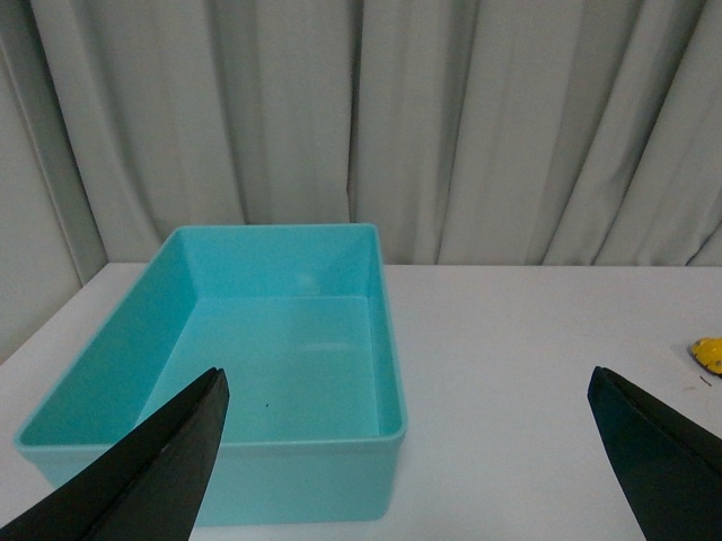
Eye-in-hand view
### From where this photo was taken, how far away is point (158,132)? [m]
I'd estimate 0.571 m.

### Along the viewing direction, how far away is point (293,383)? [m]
0.447 m.

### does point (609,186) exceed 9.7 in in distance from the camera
Yep.

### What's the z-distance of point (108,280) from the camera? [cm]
It's roughly 64.9 cm from the lens.

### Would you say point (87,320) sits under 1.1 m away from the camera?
Yep.

